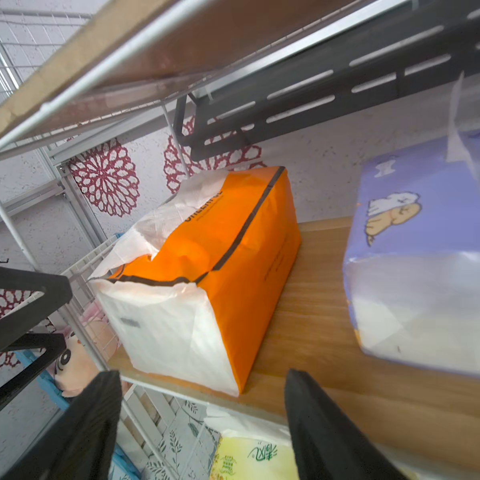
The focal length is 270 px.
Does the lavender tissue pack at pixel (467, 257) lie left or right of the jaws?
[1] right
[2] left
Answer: 1
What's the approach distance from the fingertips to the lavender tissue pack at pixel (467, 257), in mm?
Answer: 19 millimeters
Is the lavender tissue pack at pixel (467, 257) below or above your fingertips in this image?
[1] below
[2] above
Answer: 2
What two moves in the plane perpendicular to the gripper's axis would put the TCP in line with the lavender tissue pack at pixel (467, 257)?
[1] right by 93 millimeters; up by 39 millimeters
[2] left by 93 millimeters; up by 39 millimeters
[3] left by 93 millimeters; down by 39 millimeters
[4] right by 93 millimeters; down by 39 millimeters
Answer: 1
